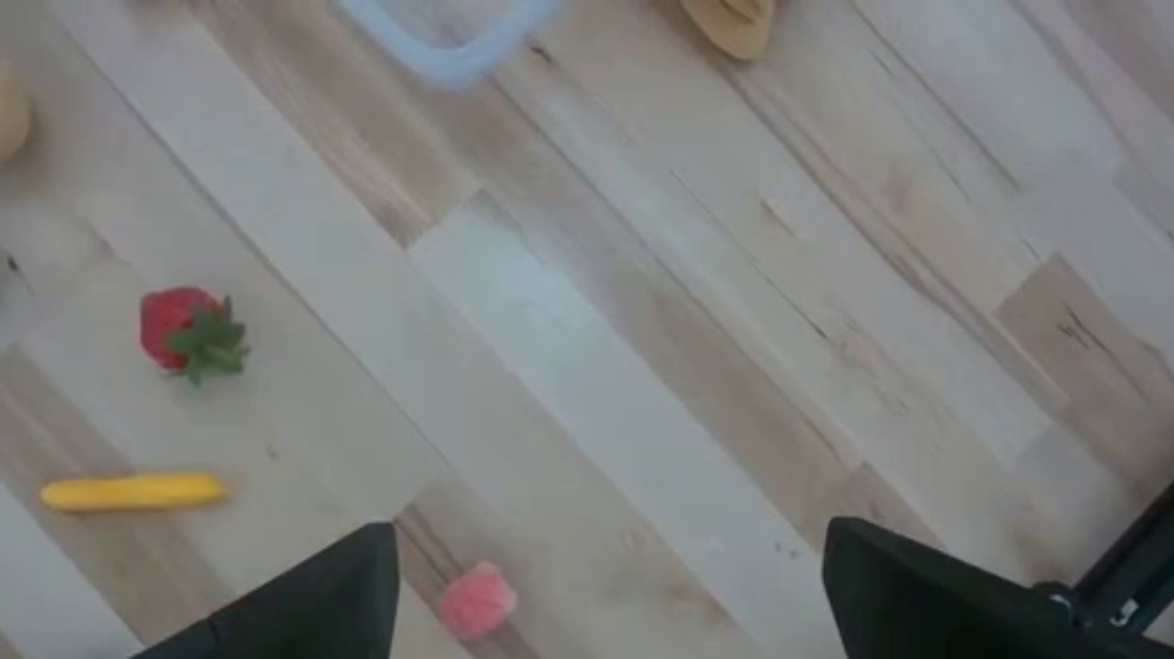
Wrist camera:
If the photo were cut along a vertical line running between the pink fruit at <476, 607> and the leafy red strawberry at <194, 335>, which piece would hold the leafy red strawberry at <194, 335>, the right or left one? left
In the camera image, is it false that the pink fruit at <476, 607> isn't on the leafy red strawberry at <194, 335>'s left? no
